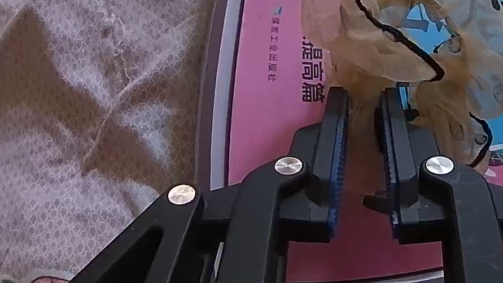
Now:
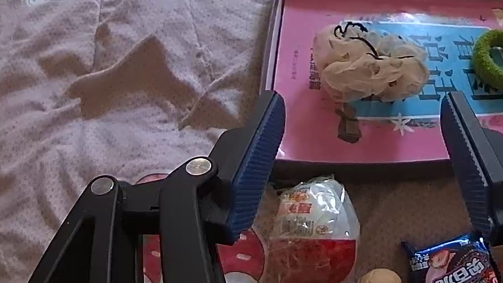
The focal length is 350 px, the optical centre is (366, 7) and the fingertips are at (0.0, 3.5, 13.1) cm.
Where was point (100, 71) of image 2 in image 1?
out of view
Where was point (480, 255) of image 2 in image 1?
out of view
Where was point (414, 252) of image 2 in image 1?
out of view
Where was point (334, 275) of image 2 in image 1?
out of view
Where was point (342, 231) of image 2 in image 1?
out of view
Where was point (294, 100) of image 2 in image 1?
[274, 125]
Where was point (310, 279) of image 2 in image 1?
out of view
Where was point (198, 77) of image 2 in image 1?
[104, 77]
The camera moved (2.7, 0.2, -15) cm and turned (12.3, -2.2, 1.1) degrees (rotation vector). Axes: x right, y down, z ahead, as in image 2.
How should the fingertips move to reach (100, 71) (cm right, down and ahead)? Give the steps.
Same point in image 1: out of view, so can't triangulate
Estimated depth ~ 23.6 cm
Right of the camera ~ -23.2 cm
Down from the camera ~ 5.5 cm
Offset = (right, down, depth) - fingertips = (-23.2, 5.5, 23.6) - (0.0, 3.5, 13.1) = (-23.2, 2.0, 10.5) cm
Is that point where the fingertips would close? no
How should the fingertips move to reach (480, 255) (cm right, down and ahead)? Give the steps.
Same point in image 1: out of view, so can't triangulate
Estimated depth ~ 17.9 cm
Right of the camera ~ 7.6 cm
Down from the camera ~ 16.3 cm
Offset = (right, down, depth) - fingertips = (7.6, 16.3, 17.9) - (0.0, 3.5, 13.1) = (7.6, 12.8, 4.8) cm
Is that point where the fingertips would close? no
